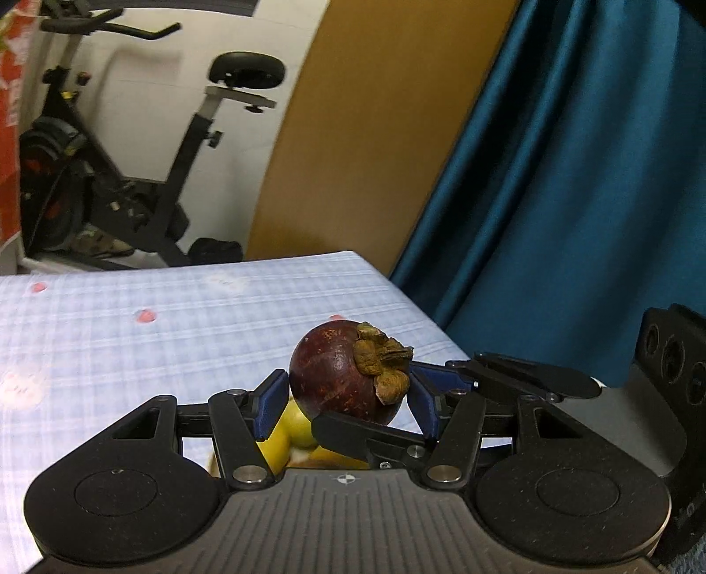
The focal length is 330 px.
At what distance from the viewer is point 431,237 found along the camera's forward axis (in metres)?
0.677

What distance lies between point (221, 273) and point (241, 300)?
0.064 metres

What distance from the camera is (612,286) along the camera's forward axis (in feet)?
1.215

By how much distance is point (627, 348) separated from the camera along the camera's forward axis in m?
0.357

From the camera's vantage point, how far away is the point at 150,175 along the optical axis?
1047mm

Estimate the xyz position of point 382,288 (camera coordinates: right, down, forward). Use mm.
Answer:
(60, -17, 562)

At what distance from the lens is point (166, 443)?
6.6 cm

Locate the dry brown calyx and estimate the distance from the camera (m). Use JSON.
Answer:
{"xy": [370, 357], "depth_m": 0.128}

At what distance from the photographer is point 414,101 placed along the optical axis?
51.8cm

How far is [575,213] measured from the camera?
1.295 ft

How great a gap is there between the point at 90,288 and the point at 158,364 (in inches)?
6.09

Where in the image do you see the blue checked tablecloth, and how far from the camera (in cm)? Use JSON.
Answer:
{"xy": [155, 336], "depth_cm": 30.6}

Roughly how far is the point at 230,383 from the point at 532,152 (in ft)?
1.868

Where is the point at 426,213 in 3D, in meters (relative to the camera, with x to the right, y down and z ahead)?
(0.163, -0.178, 0.654)

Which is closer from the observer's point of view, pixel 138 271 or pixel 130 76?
pixel 138 271

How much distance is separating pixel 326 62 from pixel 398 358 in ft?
1.788

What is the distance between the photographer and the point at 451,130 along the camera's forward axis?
557 millimetres

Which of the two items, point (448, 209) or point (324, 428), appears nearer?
point (324, 428)

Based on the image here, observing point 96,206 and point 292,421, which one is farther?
point 96,206
